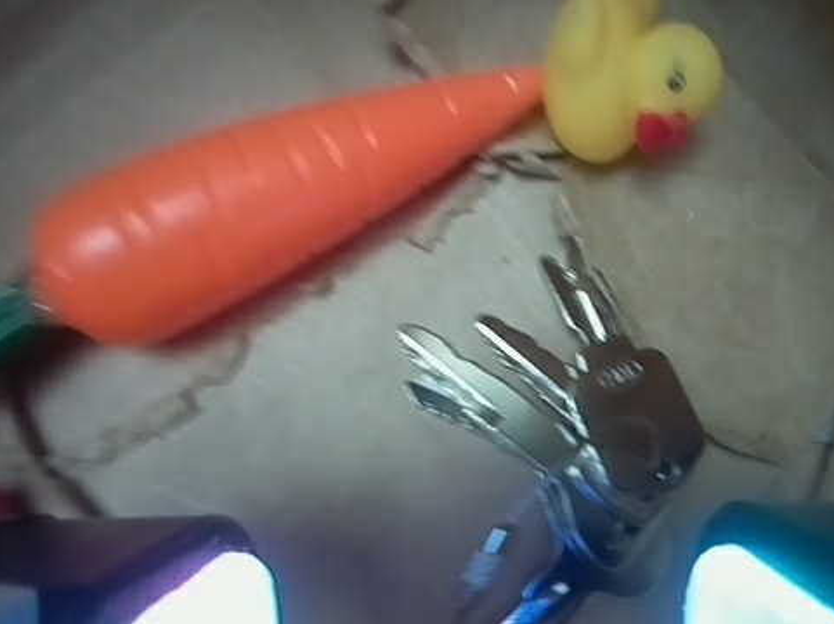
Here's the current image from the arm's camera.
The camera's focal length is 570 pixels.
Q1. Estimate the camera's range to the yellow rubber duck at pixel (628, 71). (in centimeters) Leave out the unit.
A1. 9.5

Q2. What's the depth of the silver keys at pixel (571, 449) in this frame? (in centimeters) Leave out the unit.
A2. 11.1

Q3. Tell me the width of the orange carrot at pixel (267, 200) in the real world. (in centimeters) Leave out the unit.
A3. 2.4

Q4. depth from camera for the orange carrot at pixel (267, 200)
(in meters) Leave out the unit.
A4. 0.090

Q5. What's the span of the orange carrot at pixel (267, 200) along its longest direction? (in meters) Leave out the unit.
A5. 0.094

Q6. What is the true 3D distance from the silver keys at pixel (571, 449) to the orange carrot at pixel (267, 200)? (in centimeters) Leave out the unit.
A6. 7.0

